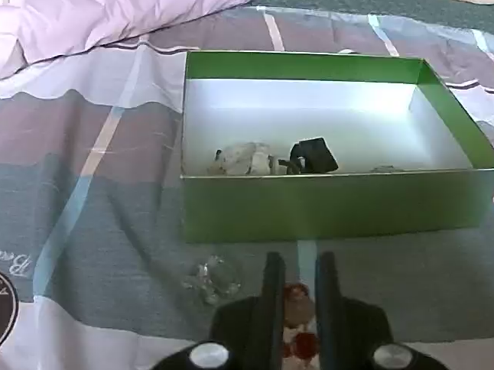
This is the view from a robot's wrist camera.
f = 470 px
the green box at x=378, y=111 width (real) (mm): 294
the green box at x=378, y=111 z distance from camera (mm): 555
